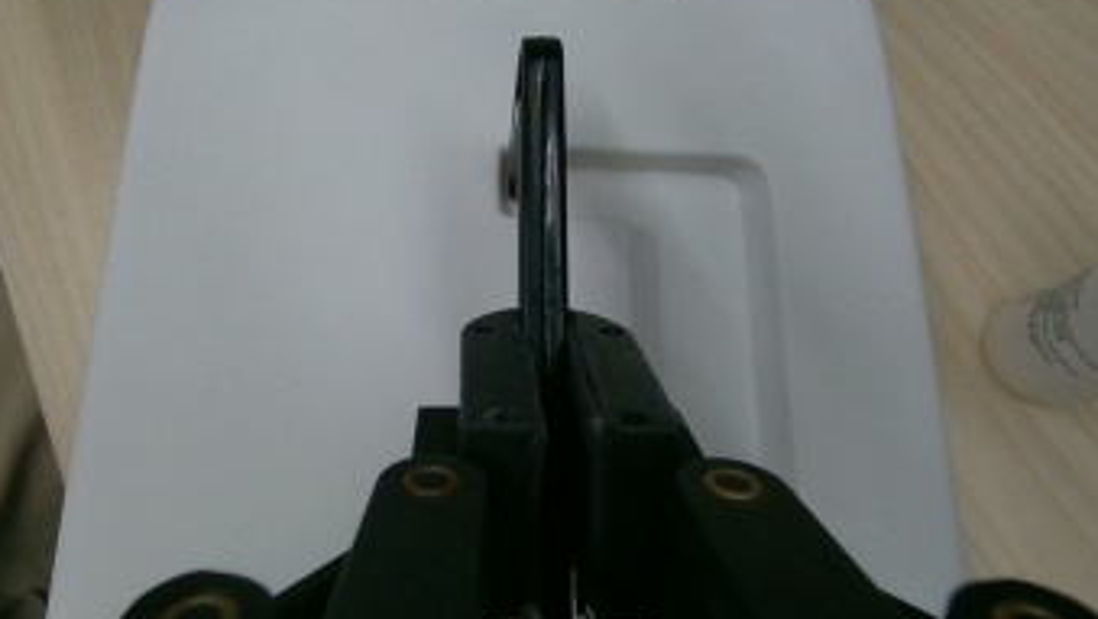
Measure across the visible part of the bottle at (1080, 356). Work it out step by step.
Real size: about 2.9 cm
Endpoints: (1066, 283), (1089, 397)
Size in pixels = sqrt((1089 - 1066)^2 + (397 - 283)^2) = 116 px
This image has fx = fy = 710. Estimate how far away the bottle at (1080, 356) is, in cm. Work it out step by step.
Depth = focal length * real size / size in pixels = 710 * 2.9 / 116 = 17.8 cm
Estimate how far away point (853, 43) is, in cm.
19.5
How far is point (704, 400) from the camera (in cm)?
17.8
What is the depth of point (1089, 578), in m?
0.182
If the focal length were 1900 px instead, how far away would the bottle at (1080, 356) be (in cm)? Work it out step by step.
Depth = focal length * real size / size in pixels = 1900 * 2.9 / 116 = 47.5 cm
